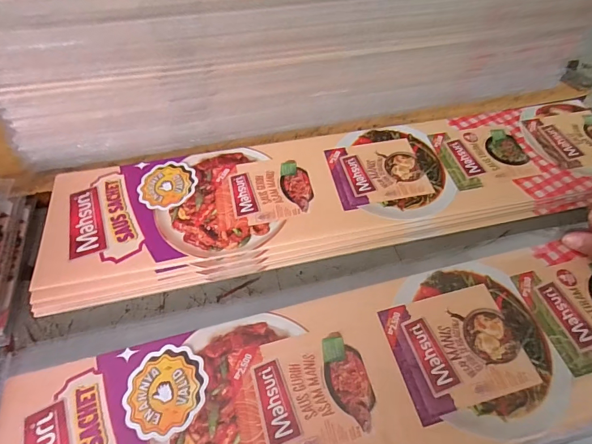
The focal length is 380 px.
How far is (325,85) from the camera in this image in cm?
37.1

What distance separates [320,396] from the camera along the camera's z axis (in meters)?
0.246

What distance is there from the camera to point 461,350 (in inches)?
10.18

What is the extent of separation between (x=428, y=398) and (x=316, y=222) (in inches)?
6.24

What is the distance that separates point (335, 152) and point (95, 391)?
27.6 centimetres

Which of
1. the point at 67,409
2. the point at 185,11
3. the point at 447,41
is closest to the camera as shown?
the point at 67,409

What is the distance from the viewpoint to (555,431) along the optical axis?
0.228m

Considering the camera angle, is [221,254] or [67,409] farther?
[221,254]

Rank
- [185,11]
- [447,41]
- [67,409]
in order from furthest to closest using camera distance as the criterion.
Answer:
1. [447,41]
2. [185,11]
3. [67,409]

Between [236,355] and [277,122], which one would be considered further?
[277,122]

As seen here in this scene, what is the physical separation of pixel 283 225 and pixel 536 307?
8.01 inches

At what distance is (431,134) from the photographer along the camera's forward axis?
1.286 feet

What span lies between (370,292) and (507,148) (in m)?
0.220

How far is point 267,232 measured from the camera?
324 mm

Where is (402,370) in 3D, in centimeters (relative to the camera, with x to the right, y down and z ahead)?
(7.1, 9.9, 25.2)

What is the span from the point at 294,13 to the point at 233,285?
226 millimetres

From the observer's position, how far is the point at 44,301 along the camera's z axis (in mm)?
300

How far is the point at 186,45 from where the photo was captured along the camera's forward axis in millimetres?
318

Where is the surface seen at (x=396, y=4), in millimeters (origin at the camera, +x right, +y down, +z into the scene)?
(84, -181, 315)

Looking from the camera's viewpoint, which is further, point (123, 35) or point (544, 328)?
point (123, 35)

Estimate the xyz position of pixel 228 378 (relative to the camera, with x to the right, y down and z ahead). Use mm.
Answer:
(-45, 104, 256)

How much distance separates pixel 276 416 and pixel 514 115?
38.1 centimetres

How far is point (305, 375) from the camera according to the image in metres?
0.254
